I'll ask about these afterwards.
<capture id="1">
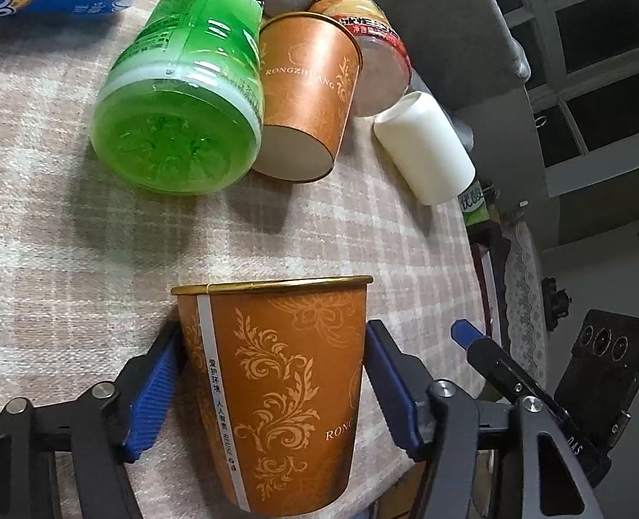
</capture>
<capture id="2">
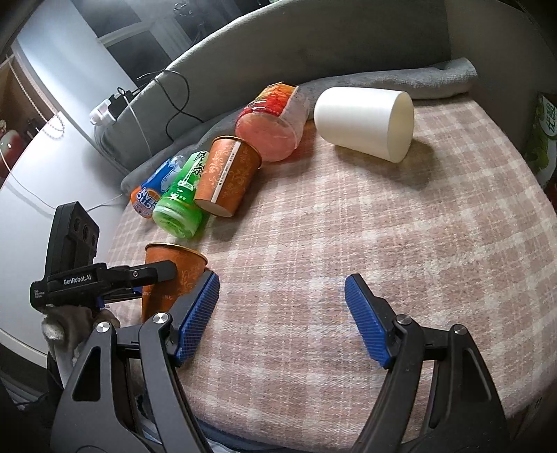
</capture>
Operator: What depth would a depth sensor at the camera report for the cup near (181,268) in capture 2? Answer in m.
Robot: about 0.179 m
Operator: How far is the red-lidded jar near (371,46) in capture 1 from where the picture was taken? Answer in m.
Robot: about 0.179 m
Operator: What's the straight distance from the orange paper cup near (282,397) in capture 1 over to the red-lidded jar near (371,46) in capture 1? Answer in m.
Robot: about 0.208 m
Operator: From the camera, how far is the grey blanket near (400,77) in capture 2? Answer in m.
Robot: about 0.210 m
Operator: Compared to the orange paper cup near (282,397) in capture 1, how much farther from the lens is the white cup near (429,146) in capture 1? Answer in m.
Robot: about 0.183 m
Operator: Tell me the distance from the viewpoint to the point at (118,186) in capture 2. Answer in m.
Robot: about 0.535 m
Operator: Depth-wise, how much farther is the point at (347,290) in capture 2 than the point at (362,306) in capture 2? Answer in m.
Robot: about 0.024 m
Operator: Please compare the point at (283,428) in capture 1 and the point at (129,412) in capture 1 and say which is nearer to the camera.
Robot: the point at (129,412) in capture 1
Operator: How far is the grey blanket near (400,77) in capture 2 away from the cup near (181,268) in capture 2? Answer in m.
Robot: about 0.352 m
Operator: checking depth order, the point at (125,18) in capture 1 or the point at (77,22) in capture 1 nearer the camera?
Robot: the point at (77,22) in capture 1
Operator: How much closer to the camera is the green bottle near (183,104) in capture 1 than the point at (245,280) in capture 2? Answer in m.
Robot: 0.119 m
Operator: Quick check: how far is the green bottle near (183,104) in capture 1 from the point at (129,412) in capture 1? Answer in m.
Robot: about 0.087 m
